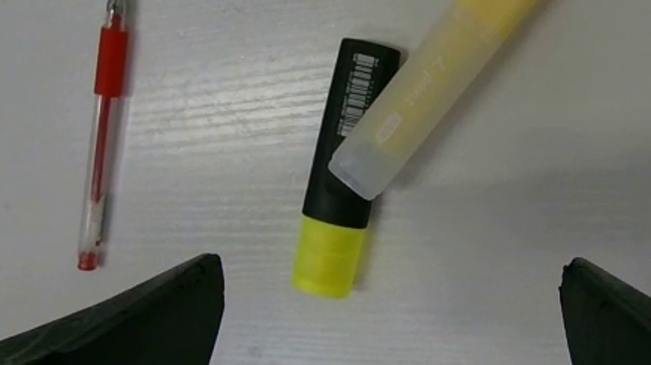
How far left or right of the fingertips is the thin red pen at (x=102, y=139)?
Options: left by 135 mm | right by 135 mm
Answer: left by 135 mm
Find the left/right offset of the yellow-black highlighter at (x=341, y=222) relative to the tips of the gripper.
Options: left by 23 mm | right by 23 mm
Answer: left by 23 mm
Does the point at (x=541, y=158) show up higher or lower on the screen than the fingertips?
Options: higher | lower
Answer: higher
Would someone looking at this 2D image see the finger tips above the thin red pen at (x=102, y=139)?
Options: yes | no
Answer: no
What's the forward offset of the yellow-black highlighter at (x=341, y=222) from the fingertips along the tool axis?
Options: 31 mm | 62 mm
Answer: 62 mm
